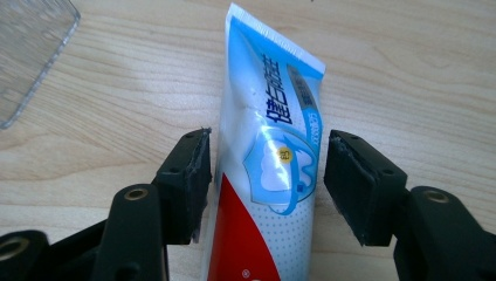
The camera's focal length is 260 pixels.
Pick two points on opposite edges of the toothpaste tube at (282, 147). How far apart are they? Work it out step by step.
Actual size ≈ 3.5 cm
Opposite edges: (219, 142), (318, 151)
Apparent size = √((318 − 219)² + (151 − 142)²) = 99 px
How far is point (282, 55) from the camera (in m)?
0.12
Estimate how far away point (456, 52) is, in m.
0.14
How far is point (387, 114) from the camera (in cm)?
12.8
